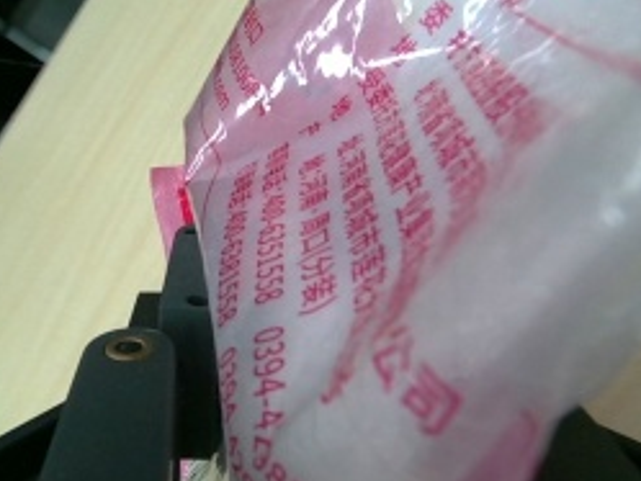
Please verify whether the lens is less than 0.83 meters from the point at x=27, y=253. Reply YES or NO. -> YES
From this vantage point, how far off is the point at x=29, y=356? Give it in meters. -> roughly 0.296 meters
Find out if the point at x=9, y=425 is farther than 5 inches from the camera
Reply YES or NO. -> YES
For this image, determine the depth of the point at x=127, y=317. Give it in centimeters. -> roughly 26.0 centimeters
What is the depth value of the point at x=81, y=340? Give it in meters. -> roughly 0.273 meters
